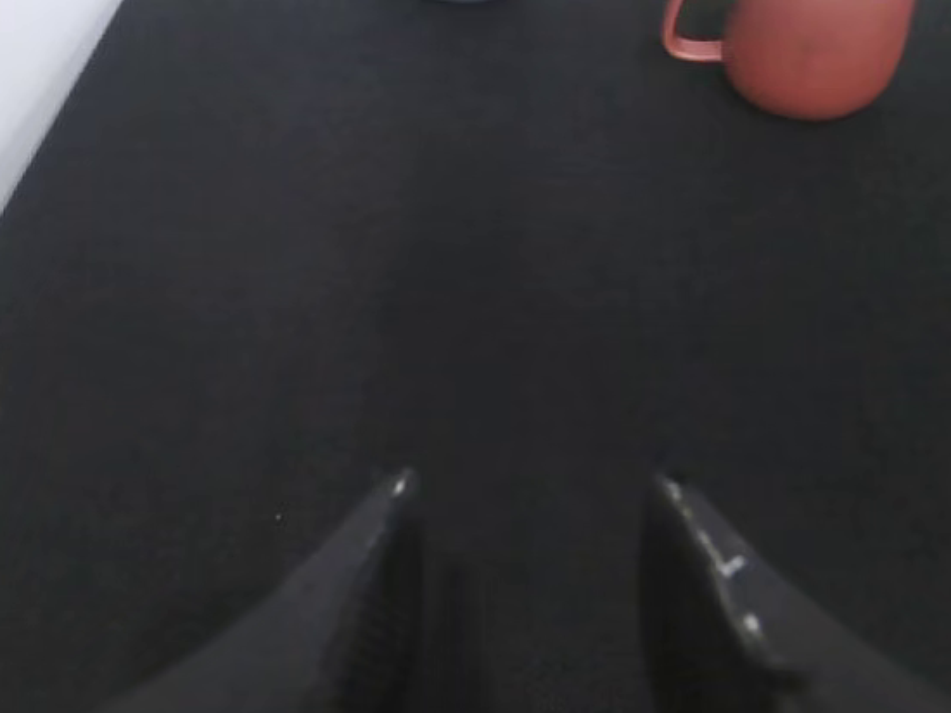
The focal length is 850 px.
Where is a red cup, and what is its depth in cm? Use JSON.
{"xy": [820, 16], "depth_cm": 39.8}
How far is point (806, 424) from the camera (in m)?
0.319
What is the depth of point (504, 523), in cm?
29.5
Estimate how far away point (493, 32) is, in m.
0.499
